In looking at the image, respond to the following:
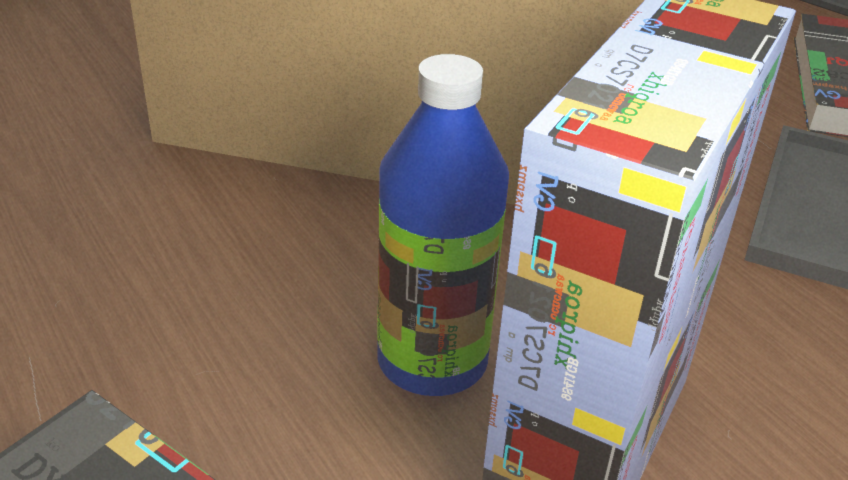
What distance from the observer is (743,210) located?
2.264 feet

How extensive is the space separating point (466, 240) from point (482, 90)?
7.69 inches

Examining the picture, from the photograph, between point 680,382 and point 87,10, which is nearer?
point 680,382

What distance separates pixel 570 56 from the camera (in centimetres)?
60.6

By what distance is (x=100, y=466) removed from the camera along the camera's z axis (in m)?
0.41

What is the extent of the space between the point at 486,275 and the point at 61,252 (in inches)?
11.73

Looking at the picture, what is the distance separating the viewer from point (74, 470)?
1.341ft

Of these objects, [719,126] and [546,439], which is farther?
[546,439]

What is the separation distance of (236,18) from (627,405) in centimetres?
41.0

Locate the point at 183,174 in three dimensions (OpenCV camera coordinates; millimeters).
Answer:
(-176, -48, 698)

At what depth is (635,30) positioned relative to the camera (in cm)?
38.7

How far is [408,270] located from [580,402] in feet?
0.44

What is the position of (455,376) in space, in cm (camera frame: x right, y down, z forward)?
(1.7, 7.6, 52.8)

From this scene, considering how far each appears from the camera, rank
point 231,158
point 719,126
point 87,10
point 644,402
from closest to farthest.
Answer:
1. point 719,126
2. point 644,402
3. point 231,158
4. point 87,10

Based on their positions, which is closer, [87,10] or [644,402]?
[644,402]

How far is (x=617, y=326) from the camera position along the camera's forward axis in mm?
350

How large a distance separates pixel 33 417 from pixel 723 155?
38.0 centimetres

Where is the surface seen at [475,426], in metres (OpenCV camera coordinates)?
(0.028, 0.102, 0.518)

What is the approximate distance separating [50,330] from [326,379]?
169 millimetres

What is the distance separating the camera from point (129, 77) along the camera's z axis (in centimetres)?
81.0

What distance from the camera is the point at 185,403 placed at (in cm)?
52.3

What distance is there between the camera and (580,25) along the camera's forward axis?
59.3cm

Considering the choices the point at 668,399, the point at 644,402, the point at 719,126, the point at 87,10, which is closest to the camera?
the point at 719,126
